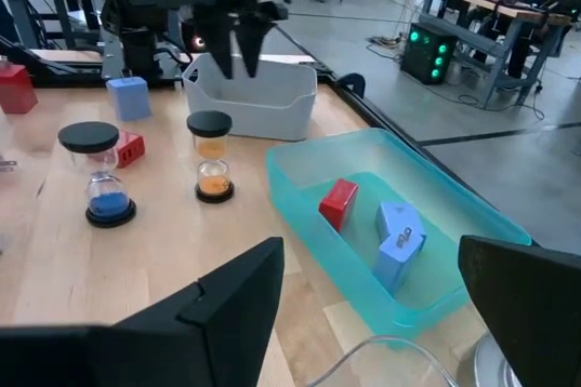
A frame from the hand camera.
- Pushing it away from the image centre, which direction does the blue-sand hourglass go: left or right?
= left
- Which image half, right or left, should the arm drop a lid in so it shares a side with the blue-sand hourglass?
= left
